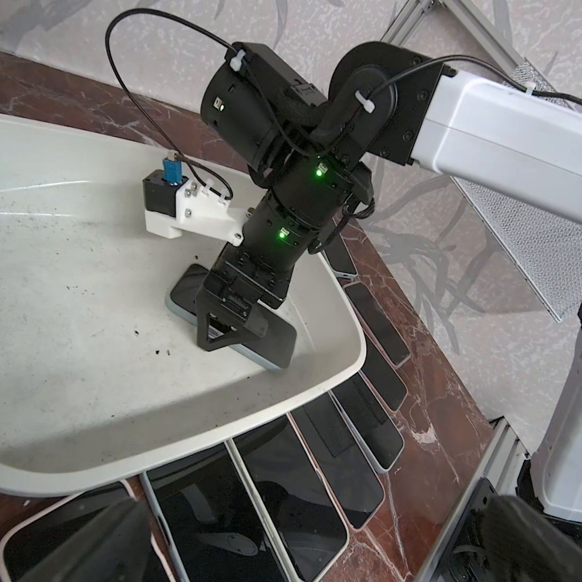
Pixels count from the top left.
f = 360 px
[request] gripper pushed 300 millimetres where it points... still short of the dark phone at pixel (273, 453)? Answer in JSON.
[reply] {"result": false}
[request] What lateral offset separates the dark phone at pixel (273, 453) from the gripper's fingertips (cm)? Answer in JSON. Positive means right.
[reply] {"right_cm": -4.0}
